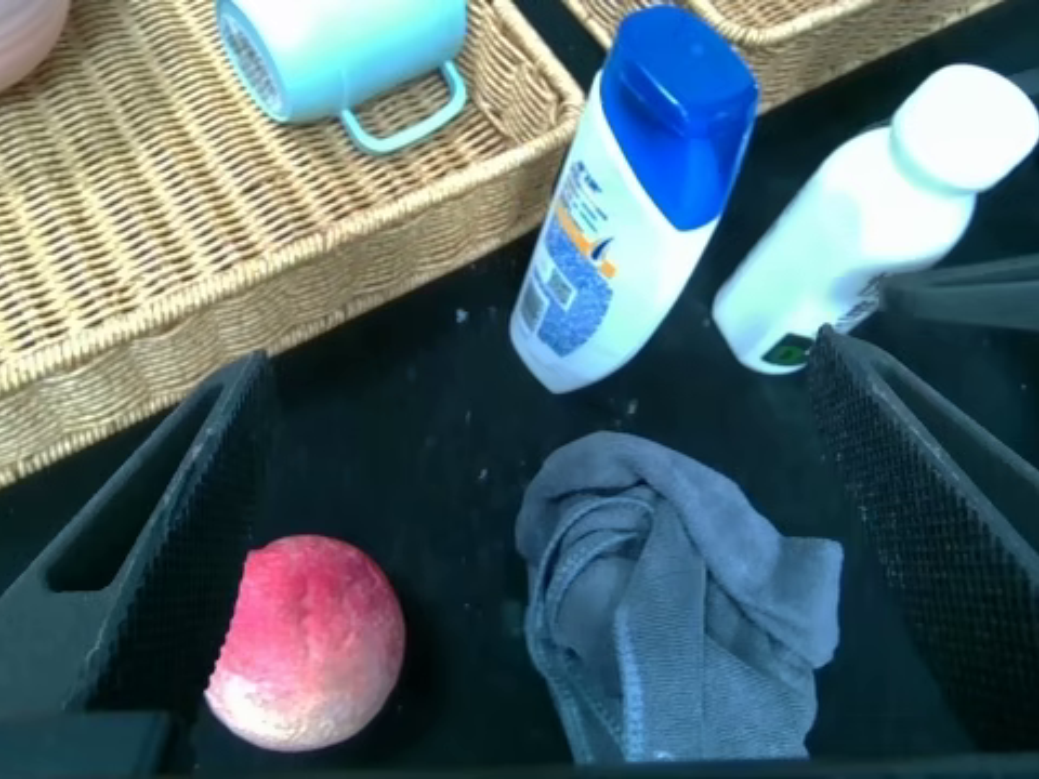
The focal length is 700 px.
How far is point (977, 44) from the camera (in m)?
0.484
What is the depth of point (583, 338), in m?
0.276
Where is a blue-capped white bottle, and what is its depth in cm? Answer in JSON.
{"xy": [654, 161], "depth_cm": 19.7}
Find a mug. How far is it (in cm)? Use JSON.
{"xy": [321, 53], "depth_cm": 30.5}
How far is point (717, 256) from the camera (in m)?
0.372
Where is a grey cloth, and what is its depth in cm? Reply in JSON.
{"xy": [682, 624], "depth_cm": 22.2}
